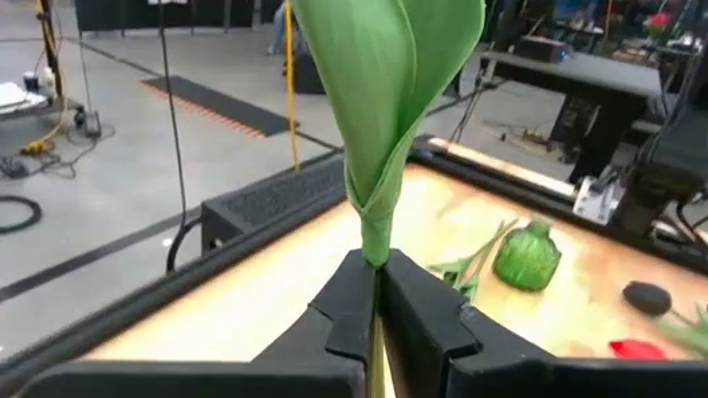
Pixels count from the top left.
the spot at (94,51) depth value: 4.252 m
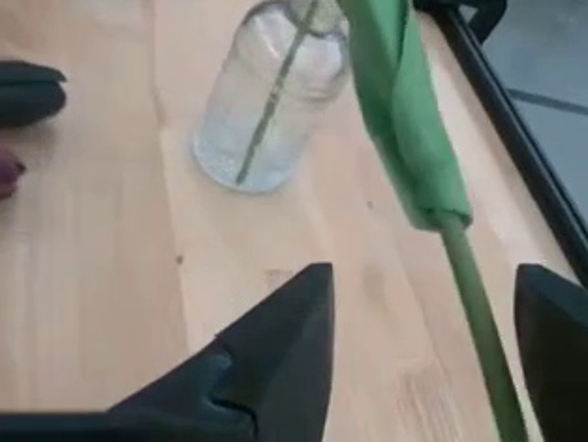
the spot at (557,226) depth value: 0.459 m
